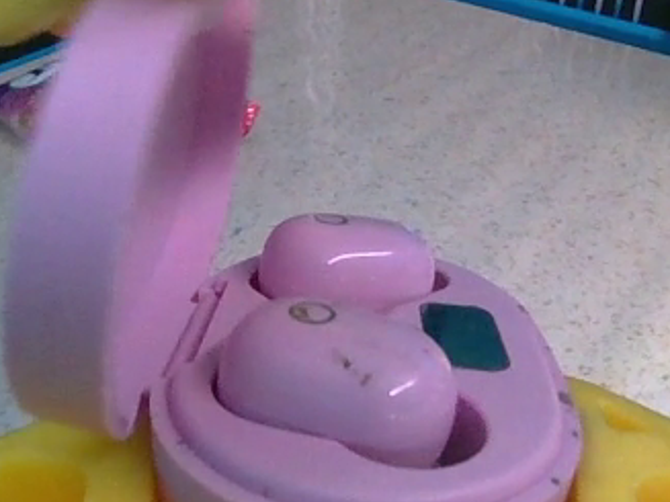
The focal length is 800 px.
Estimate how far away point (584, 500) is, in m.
0.063
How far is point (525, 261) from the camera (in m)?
0.420
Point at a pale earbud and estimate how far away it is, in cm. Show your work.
Pixel: (357, 378)
Endpoints: (226, 339), (456, 412)
Size in the image = √((456 − 226)² + (412 − 339)²) = 241 px
Actual size ≈ 2.0 cm
Depth = focal length × actual size / size in the image = 800 × 2.0 / 241 = 6.6 cm
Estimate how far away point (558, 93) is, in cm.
59.3
